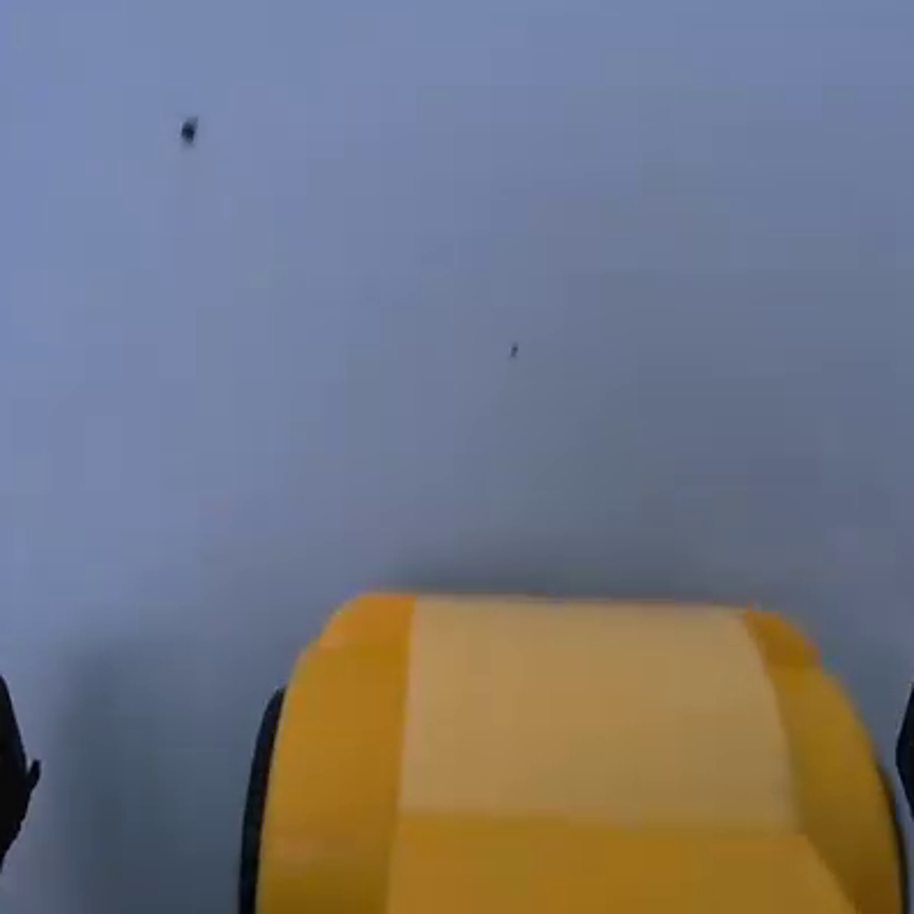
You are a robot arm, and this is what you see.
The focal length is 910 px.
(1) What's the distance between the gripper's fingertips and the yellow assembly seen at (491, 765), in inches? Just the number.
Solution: 0.7
